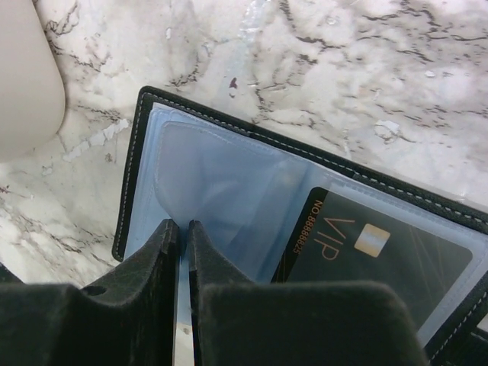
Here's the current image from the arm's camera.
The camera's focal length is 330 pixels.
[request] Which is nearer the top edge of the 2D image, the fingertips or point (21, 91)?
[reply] point (21, 91)
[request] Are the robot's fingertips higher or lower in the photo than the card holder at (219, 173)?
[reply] lower
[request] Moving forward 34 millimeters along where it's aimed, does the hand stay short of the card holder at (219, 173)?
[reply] no
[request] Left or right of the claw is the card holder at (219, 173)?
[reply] right
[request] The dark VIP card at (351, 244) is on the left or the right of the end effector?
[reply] right
